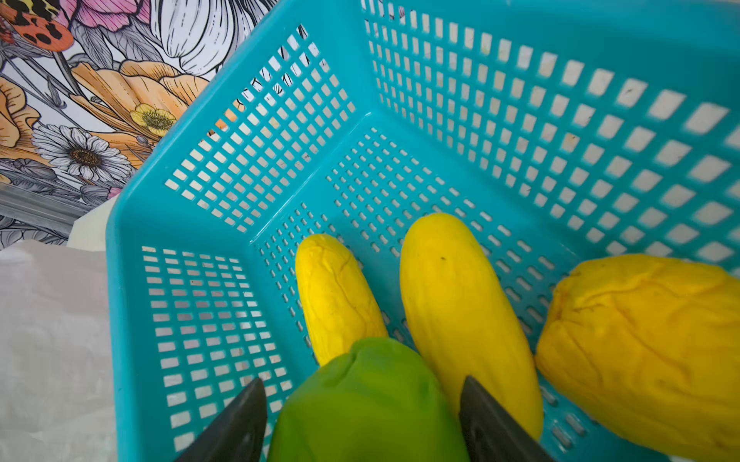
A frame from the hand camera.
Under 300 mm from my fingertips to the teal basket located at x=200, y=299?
yes
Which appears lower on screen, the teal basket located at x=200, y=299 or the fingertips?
the fingertips
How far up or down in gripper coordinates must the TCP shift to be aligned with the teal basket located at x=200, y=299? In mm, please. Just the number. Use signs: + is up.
-36
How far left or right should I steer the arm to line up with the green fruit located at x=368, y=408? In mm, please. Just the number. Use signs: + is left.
-3
